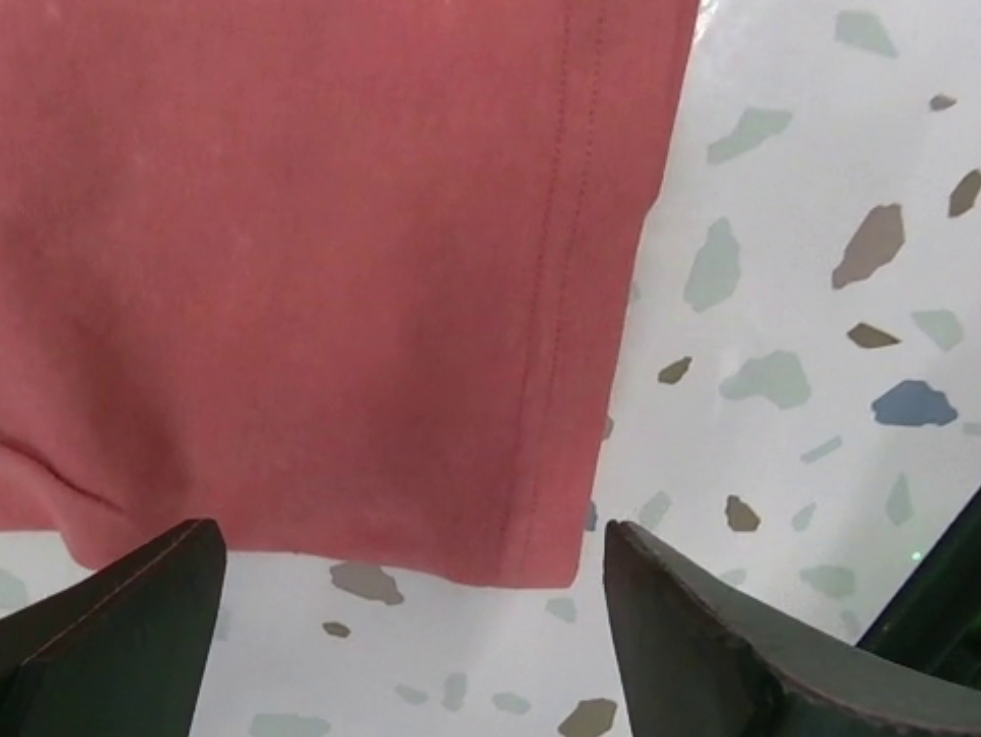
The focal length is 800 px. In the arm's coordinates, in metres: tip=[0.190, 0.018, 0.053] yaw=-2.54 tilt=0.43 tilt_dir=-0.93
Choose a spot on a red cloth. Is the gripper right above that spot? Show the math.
Red cloth: pixel (231, 214)
Going straight down, the gripper lands at: (421, 428)
Offset right in the picture ≈ -0.041 m
Offset up in the picture ≈ 0.050 m
Picture right, in the arm's axes = (cos(yaw), sin(yaw)) = (cos(-2.54), sin(-2.54)) = (-0.824, -0.566)
Picture up, in the arm's axes = (-sin(yaw), cos(yaw)) = (0.566, -0.824)
Move = offset right × picture right + offset up × picture up = -0.041 × (-0.824, -0.566) + 0.050 × (0.566, -0.824) = (0.062, -0.018) m
Goal = tip + move = (0.190, 0.018) + (0.062, -0.018) = (0.252, 0.000) m
Distance to move = √(0.062² + (-0.018)²) = 0.065 m
Lined up (within 0.02 m)? 0.065 ≥ 0.02, so no
